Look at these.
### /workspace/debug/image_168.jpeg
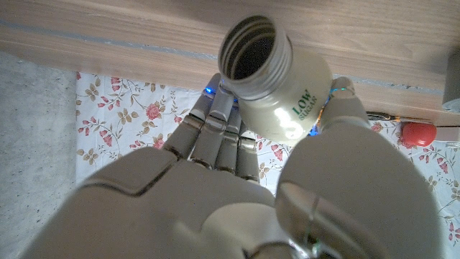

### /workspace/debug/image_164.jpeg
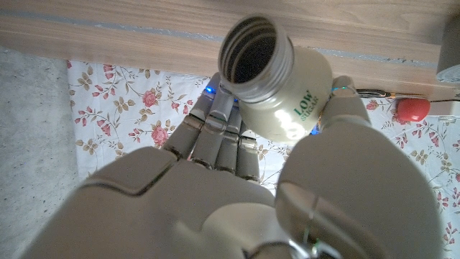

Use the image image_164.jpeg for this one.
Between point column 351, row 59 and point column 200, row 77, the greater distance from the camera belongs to point column 200, row 77.
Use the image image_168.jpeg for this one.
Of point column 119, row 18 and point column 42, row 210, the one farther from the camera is point column 42, row 210.
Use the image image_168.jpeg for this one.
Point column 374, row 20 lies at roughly 150 millimeters from the camera.
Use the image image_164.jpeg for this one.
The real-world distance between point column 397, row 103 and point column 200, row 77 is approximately 690 millimeters.
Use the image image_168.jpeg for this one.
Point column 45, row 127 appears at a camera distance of 522 millimeters.
